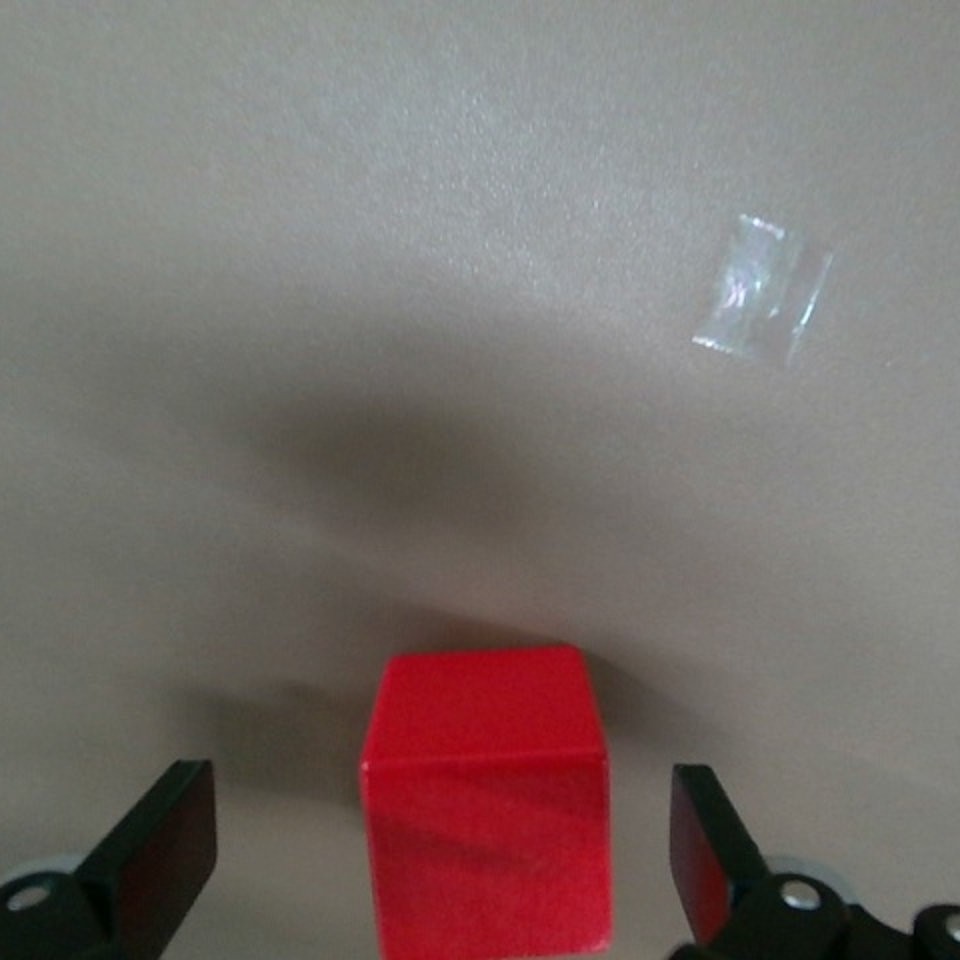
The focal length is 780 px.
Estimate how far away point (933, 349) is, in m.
0.166
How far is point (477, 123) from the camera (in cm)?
15.2
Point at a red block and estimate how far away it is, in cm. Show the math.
Position in the image: (485, 755)
Opposite edges: (367, 812), (607, 797)
Size in pixels = √((607 − 367)² + (812 − 797)²) = 240 px
Real size ≈ 4.2 cm
Depth = focal length × real size ÷ size in pixels = 780 × 4.2 ÷ 240 = 13.7 cm
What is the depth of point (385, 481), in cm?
17.1
